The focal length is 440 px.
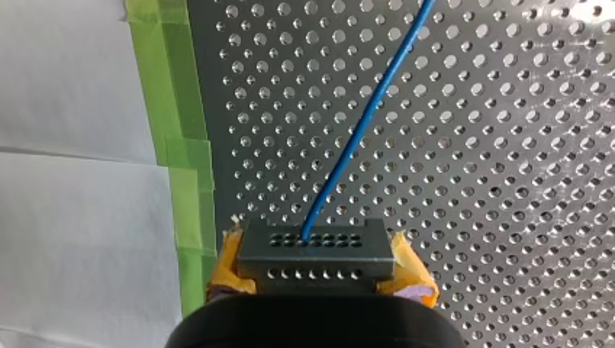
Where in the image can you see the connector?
(314,247)

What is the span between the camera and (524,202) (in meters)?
0.344

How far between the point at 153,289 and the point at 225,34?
0.268 meters

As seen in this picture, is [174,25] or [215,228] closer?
[174,25]

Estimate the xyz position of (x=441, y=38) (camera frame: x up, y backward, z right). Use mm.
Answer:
(105, -310, 93)

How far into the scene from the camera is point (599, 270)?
0.355 metres

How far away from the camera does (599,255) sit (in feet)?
1.150

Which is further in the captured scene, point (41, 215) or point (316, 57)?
point (41, 215)

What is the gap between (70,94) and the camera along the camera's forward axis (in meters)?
0.379

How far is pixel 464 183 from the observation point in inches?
13.63

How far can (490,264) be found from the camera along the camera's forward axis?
14.53 inches

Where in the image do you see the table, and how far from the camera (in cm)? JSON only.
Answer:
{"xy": [508, 180], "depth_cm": 34.3}

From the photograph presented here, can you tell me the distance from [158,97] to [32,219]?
0.208 meters

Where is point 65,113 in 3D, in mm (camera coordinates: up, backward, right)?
(64, -387, -215)

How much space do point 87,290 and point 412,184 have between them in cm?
36.5

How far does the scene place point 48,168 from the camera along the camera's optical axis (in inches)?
16.30

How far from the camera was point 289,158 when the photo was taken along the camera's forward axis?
364mm

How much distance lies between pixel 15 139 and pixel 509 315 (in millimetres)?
478

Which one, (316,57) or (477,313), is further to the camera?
(477,313)
